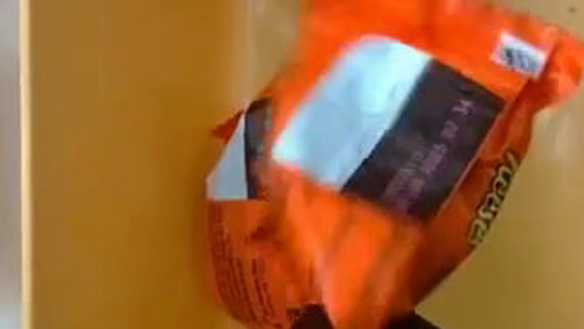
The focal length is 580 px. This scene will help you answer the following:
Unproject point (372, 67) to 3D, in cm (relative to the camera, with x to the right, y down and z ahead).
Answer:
(1.4, -1.6, 10.0)

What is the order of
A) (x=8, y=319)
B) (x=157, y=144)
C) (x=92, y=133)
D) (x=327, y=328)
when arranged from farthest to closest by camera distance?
1. (x=8, y=319)
2. (x=157, y=144)
3. (x=92, y=133)
4. (x=327, y=328)

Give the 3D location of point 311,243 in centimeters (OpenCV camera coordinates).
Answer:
(0.3, 1.3, 9.7)

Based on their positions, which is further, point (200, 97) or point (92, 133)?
point (200, 97)

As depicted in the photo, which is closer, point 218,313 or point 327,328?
point 327,328

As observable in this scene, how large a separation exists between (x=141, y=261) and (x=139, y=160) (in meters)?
0.028

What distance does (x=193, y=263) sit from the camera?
0.588 ft

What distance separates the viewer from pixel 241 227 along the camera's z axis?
0.539 feet

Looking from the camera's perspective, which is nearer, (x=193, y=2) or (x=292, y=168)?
(x=292, y=168)

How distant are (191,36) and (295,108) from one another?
0.092 m

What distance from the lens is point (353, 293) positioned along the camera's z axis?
0.301ft

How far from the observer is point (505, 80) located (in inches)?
3.81

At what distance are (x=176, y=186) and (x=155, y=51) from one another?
3.9cm

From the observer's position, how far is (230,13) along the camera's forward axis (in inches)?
7.67

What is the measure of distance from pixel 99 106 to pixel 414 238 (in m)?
0.091

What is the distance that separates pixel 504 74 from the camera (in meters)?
0.097

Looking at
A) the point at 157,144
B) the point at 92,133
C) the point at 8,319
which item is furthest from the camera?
the point at 8,319

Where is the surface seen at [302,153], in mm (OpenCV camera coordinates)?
(2, -2, 98)

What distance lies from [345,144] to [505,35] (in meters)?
0.032

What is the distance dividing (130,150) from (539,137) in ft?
0.373

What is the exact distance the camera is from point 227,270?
170 millimetres

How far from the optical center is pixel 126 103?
157 mm

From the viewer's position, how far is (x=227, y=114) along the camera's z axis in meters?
0.194
